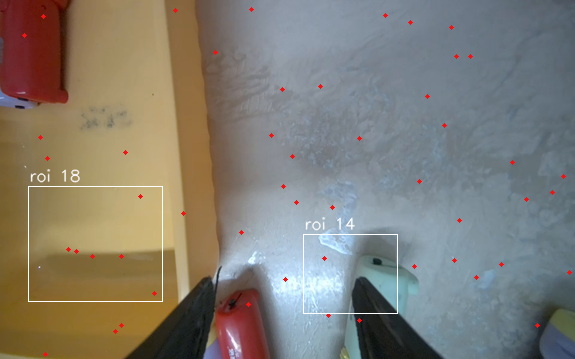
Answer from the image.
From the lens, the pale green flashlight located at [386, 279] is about 13.7 cm away.
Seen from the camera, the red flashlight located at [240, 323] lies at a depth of 15.7 cm.
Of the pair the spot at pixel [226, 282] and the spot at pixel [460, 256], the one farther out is the spot at pixel [226, 282].
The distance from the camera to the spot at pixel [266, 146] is 18.0 cm.
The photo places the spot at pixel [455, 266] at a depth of 15.8 cm.
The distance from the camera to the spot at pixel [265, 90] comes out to 17.8 cm.
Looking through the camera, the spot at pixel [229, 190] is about 18.7 cm away.
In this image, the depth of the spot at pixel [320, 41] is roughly 16.8 cm.
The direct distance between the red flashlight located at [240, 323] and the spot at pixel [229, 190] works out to 10.2 cm.
